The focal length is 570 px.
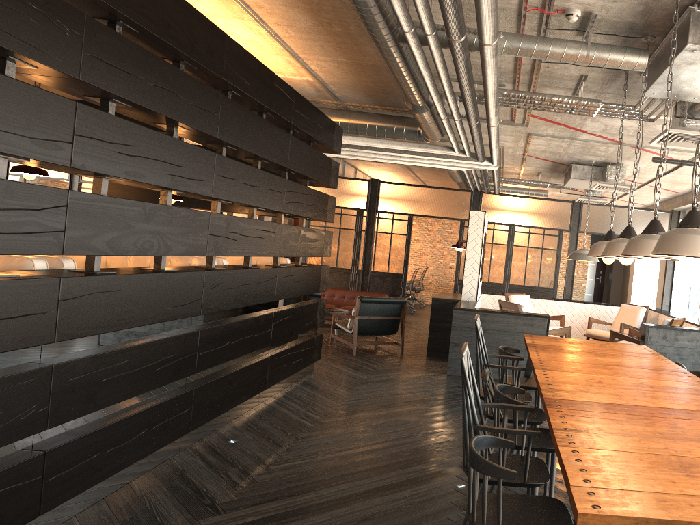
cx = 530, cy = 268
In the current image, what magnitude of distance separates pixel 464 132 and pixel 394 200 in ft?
17.6

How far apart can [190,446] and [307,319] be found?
6.86 ft

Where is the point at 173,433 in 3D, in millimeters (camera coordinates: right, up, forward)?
(-2212, -1024, 3534)

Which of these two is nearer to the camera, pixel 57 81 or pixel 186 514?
pixel 57 81

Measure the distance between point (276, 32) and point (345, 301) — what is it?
631 cm

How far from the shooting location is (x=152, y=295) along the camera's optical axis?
3.17 m

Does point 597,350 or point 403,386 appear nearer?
point 597,350

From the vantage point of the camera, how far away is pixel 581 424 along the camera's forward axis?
97.1 inches

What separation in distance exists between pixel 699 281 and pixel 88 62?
10.4 meters

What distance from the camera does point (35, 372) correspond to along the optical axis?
7.91ft

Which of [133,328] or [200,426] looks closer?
[133,328]

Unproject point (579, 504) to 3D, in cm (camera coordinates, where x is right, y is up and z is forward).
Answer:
(14, -68, 163)

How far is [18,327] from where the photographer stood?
7.55 feet

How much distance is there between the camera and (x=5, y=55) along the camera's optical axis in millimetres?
2209

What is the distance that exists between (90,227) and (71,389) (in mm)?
753

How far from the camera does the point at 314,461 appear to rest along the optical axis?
149 inches

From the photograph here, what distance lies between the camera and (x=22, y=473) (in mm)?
2395

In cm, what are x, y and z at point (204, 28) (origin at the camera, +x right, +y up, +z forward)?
(-196, 144, 342)

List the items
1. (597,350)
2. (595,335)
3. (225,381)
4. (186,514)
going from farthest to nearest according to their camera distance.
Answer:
(595,335)
(597,350)
(225,381)
(186,514)

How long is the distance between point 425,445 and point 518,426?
1.21m

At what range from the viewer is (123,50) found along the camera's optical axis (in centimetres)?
274

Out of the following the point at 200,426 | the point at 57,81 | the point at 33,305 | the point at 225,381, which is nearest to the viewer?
the point at 33,305

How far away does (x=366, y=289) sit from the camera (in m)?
11.0
